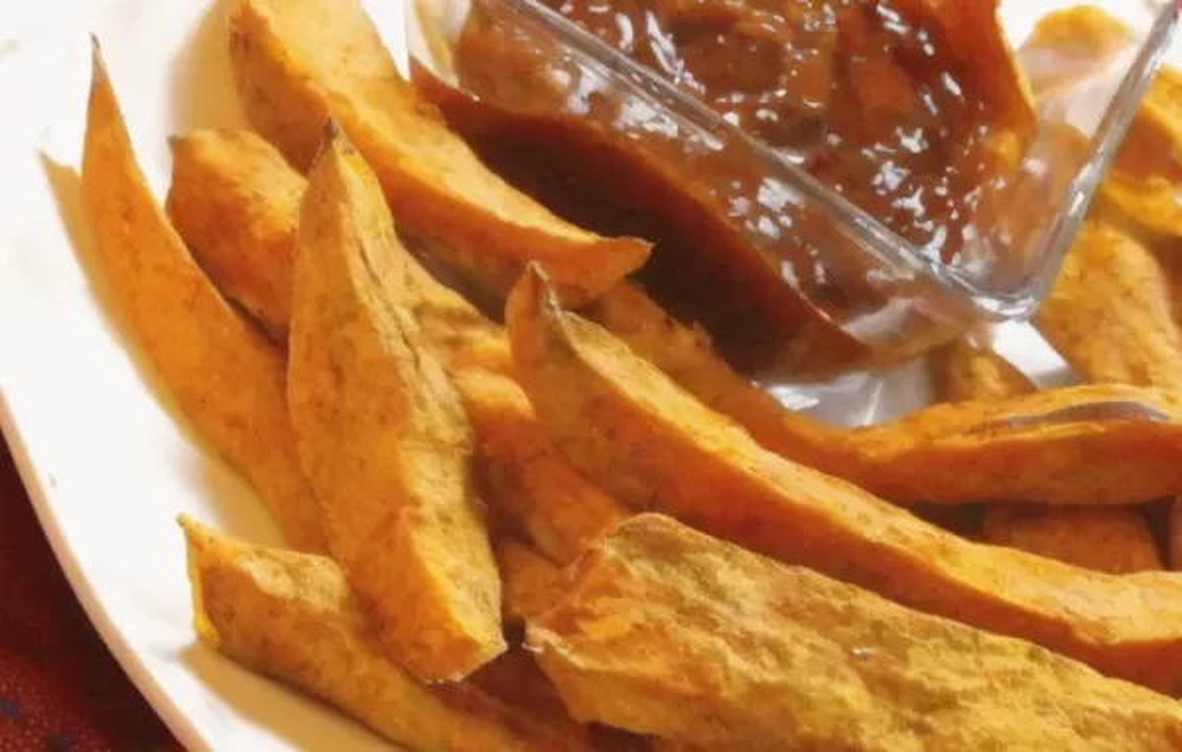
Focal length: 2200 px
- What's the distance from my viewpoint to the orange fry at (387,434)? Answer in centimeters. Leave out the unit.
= 31
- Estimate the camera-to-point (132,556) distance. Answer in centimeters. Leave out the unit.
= 32
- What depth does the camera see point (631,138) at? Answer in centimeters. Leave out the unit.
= 37
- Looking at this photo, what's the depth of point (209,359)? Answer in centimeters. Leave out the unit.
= 34
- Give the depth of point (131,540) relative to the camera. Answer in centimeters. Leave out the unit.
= 32
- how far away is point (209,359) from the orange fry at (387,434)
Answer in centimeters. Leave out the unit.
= 4
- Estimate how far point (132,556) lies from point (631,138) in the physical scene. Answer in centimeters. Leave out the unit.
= 11
